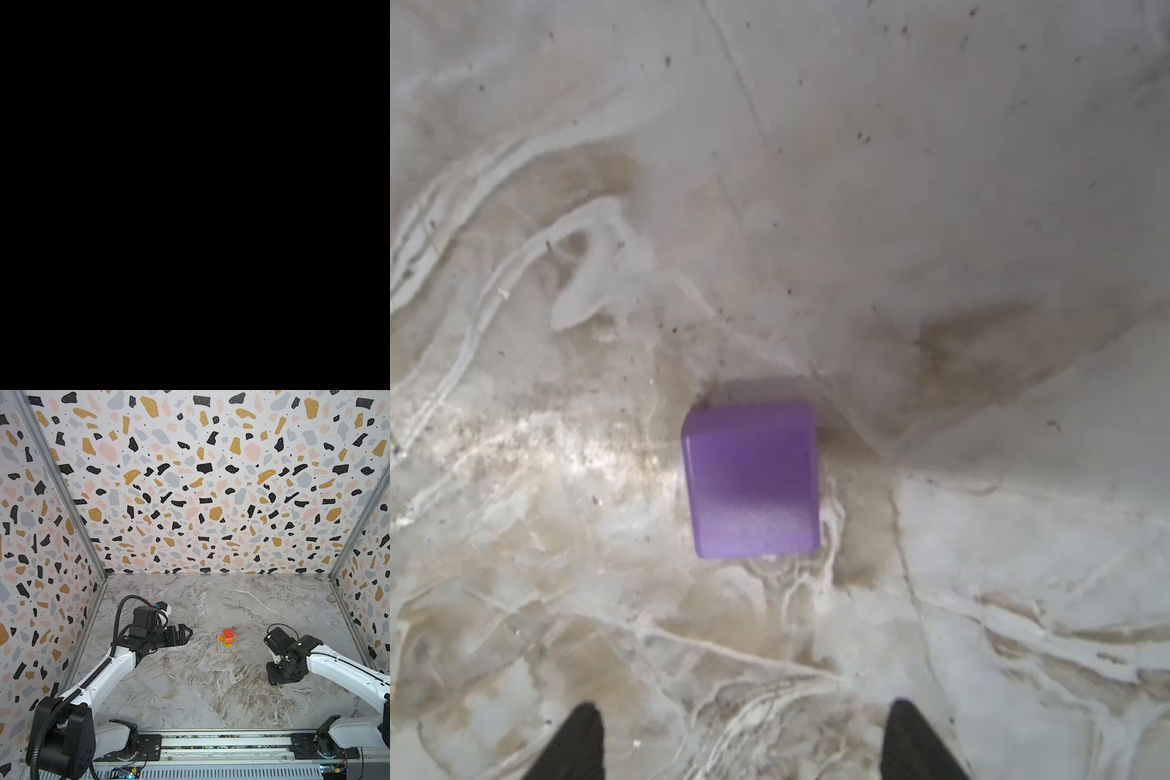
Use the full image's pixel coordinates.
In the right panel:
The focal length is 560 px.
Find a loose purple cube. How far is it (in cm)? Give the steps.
Pixel: (750, 479)
Endpoints: (688, 484), (818, 477)
Size in the image = √((818 − 688)² + (484 − 477)²) = 130 px
Physical size ≈ 2.9 cm
Distance from the camera = focal length × physical size ÷ size in the image = 560 × 2.9 ÷ 130 = 12.5 cm
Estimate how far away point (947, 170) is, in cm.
11.5
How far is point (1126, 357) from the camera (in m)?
0.128
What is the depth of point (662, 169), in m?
0.116
